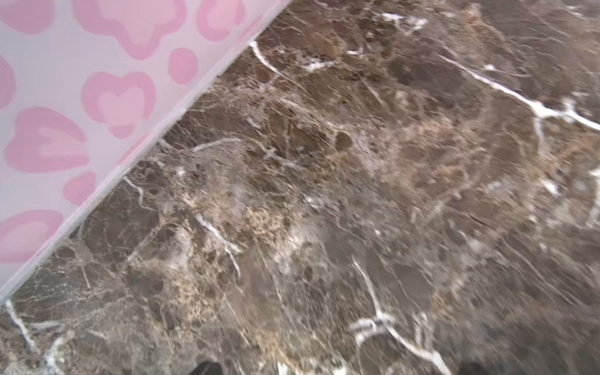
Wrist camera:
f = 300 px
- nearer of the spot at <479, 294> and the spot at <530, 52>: The spot at <479, 294>.
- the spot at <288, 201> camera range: 9.8 inches.
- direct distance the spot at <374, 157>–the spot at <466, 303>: 5.2 inches.
